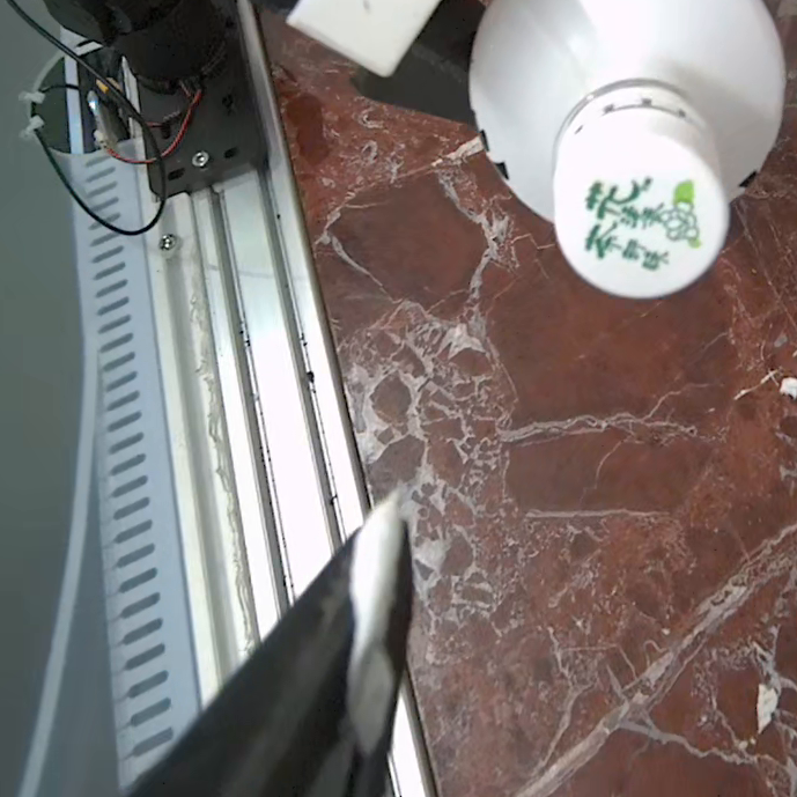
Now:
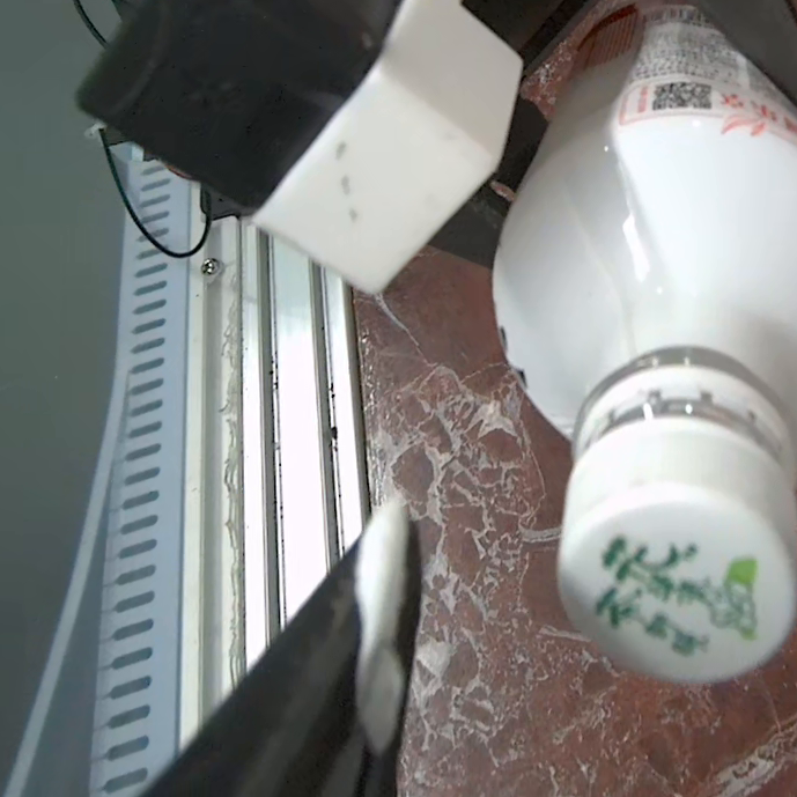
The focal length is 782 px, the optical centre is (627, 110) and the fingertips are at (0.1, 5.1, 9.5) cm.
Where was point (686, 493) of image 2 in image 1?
[639, 144]
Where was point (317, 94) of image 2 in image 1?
out of view
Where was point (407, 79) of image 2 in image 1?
out of view
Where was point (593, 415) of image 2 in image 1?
[564, 140]
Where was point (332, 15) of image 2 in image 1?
out of view
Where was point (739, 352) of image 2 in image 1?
[668, 79]
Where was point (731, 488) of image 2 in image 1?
[670, 136]
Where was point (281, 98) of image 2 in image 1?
out of view
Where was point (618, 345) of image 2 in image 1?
[576, 94]
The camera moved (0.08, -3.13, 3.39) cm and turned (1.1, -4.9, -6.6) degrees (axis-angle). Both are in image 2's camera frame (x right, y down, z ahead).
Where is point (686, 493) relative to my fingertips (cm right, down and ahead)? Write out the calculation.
In image 1: (639, 144)
Lens distortion: small
Without the rotation = (639, 144) rotated by (-1.1, 4.9, 6.6) degrees = (701, 164)
Shift in y = 164 − 493 = -329 px
Pixels from centre = 164 − 110 = 54 px
Depth = (focal length × move down − pixels from centre × move ahead) / shift = (782 × (-3.13) − 54 × 3.39) / (-329) = (-2447.66 − 183.06) / (-329) = -2630.72 / (-329) = 8.0 cm
Right of the camera ≈ 0.6 cm
Down from the camera ≈ 3.6 cm
From the fingertips = (right, down, depth) − fingertips = (0.6, 3.6, 8.0) − (0.1, 5.1, 9.5) = (0.5, -1.5, -1.5) cm
Would closing now pinch that exact spot? no
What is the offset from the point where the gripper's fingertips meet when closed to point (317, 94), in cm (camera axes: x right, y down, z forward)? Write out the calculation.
In image 1: out of view, so can't triangulate
Depth ≈ 9.7 cm
Right of the camera = (x − centre x) × depth / focal length = (317 − 627) × 9.7 / 782 = -3.8 cm
Down from the camera = (y − centre y) × depth / focal length = (94 − 110) × 9.7 / 782 = -0.2 cm
From the fingertips = (right, down, depth) − fingertips = (-3.8, -0.2, 9.7) − (0.1, 5.1, 9.5) = (-3.9, -5.3, 0.2) cm
Would closing now pinch that exact spot? no
